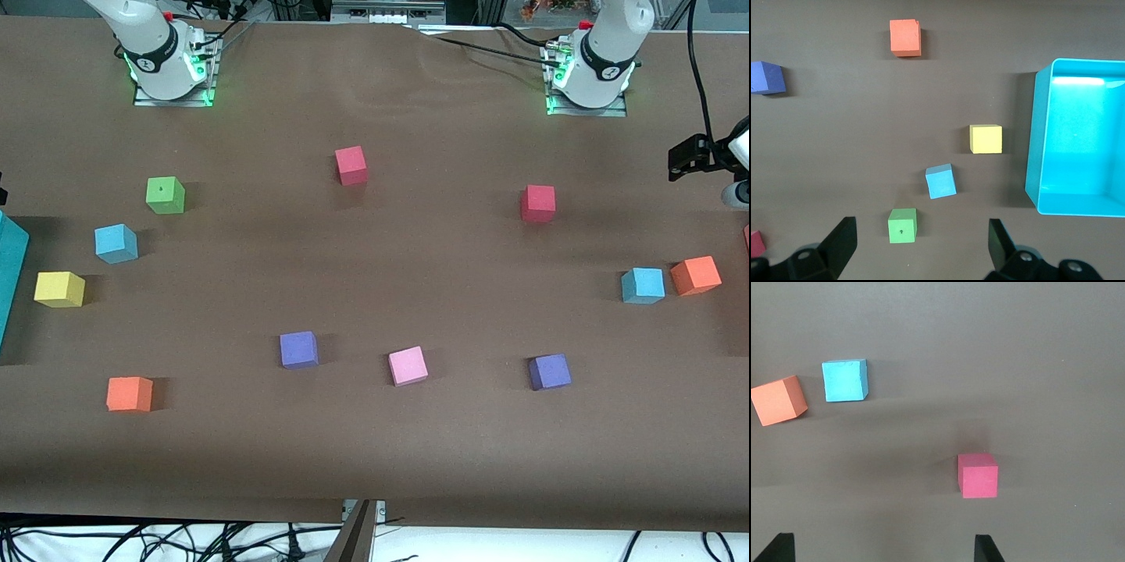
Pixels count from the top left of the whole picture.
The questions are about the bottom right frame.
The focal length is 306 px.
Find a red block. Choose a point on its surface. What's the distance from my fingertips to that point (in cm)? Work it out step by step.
Where the fingertips would meet: pixel (886, 541), depth ≈ 16.4 cm
Red block: pixel (978, 475), depth ≈ 51.6 cm
Forward = object depth - fingertip depth = 51.6 - 16.4 = 35.2 cm
Right of the fingertips ≈ 13.3 cm
Down from the fingertips ≈ 2.2 cm
Distance = √(forward² + right² + down²) = √(35.2² + 13.3² + 2.2²) = 37.7 cm
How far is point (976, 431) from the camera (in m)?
0.55
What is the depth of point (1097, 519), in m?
0.60
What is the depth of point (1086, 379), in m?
0.52
